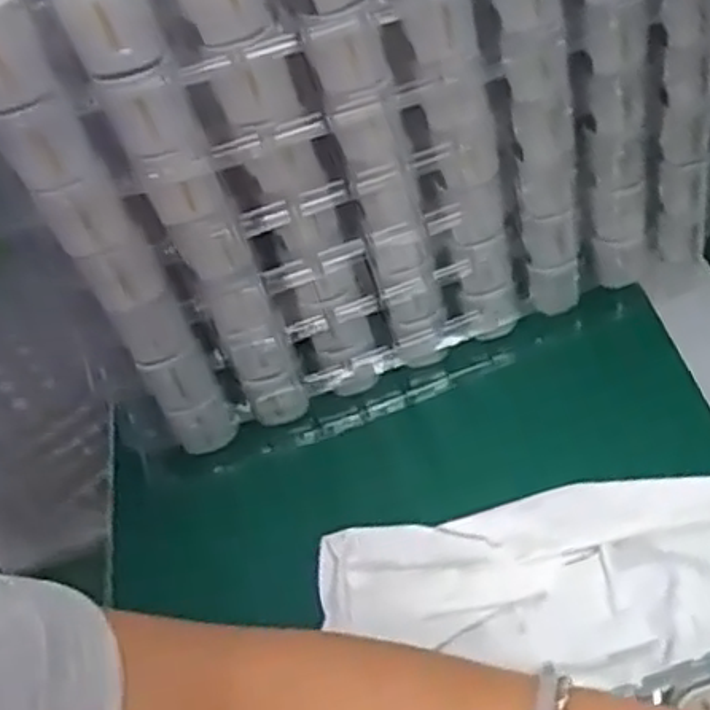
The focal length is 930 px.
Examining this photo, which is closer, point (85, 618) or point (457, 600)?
point (85, 618)

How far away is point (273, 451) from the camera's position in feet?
1.638

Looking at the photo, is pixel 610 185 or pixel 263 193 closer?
pixel 263 193

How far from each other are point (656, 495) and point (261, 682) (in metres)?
0.191

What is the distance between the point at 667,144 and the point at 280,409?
0.773ft

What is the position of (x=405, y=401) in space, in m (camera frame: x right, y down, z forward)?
(0.027, 0.024, 0.497)

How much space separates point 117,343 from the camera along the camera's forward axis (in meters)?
0.436

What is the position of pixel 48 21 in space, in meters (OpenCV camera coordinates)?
(-0.104, -0.115, 0.324)

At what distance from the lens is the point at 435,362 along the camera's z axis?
50.1cm

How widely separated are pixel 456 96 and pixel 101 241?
0.511ft

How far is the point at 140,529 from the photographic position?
0.506m

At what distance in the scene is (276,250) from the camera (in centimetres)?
42.0

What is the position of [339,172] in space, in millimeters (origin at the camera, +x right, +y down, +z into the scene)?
(-6, -76, 386)

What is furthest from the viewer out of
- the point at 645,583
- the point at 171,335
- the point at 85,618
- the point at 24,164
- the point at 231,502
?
the point at 231,502

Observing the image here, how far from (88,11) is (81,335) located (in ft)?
0.530

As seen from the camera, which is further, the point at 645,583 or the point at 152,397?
the point at 152,397

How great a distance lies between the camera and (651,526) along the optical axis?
0.410 m

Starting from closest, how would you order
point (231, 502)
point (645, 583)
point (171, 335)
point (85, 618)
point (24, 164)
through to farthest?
point (85, 618)
point (24, 164)
point (645, 583)
point (171, 335)
point (231, 502)

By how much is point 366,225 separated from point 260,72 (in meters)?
0.101

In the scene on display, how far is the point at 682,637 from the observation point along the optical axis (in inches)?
15.05

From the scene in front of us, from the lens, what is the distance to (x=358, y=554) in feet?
1.437

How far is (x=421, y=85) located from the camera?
367 mm

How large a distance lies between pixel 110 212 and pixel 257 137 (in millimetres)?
66
